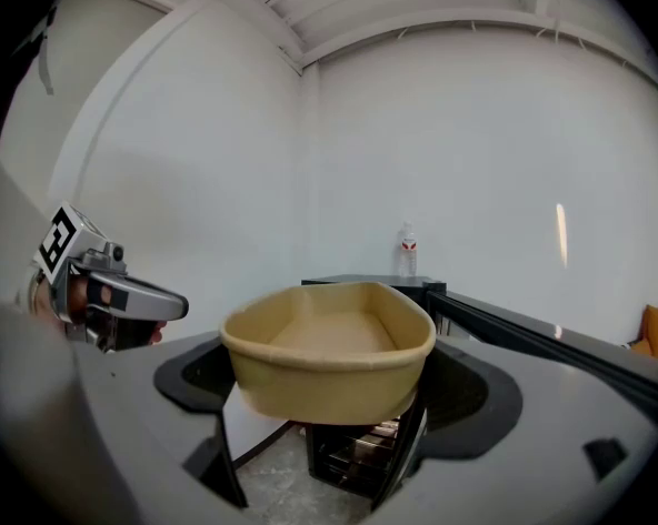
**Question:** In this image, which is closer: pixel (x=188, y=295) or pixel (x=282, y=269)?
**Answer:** Pixel (x=188, y=295).

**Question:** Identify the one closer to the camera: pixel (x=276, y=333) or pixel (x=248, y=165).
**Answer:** Pixel (x=276, y=333).

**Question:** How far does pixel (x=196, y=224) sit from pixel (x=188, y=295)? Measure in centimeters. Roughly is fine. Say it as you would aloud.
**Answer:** Twenty-six centimetres.

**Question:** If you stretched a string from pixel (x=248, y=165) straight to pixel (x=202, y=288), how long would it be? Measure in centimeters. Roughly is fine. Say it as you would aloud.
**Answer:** Fifty-eight centimetres.

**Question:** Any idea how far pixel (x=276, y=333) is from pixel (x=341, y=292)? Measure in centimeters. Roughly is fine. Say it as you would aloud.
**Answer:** Nine centimetres.

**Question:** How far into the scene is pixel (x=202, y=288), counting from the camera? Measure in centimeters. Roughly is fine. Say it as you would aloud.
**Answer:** Fifty-three centimetres.

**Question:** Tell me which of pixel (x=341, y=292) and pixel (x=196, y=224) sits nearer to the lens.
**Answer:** Pixel (x=341, y=292).

